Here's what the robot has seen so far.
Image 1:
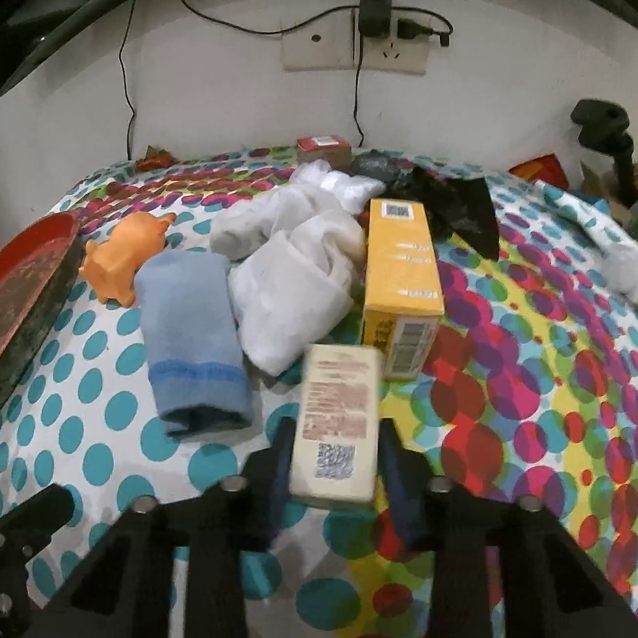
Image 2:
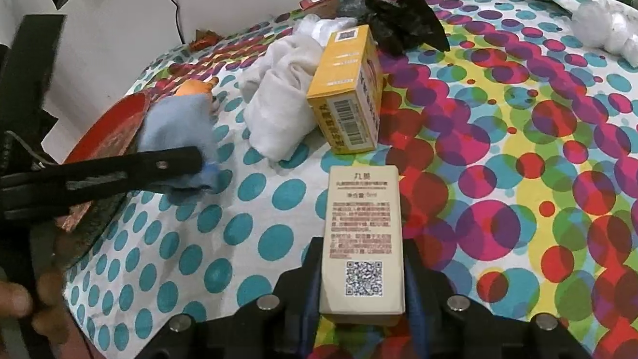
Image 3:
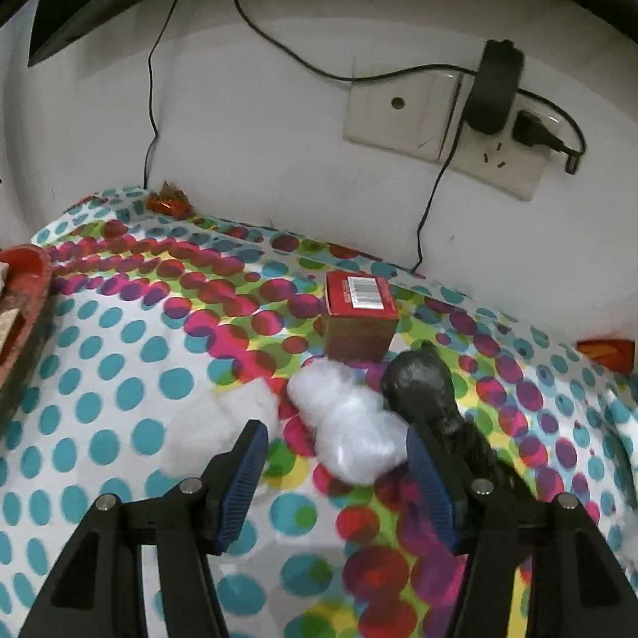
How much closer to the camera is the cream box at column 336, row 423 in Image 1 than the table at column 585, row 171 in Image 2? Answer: 1.2 in
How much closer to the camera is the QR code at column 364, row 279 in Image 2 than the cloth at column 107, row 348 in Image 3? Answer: 3.6 in
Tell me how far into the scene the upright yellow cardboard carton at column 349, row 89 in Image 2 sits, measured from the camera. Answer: 6.2 in
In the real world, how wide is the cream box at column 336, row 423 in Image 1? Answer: 1.2 in
